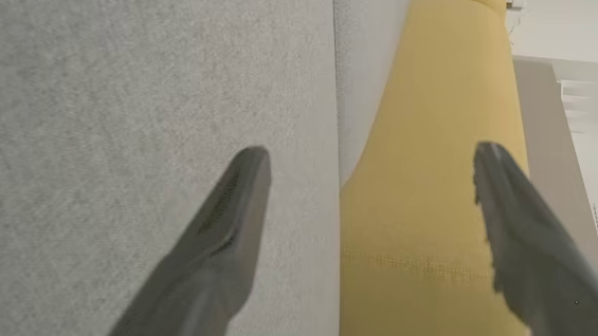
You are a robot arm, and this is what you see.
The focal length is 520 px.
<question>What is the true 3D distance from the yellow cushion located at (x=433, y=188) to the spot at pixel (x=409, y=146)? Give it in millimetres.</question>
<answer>It comes to 123 millimetres.</answer>
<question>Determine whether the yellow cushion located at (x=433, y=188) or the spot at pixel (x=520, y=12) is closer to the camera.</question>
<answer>That's the yellow cushion located at (x=433, y=188).</answer>
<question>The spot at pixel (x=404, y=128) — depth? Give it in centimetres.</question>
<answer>Looks like 103.6 centimetres.</answer>
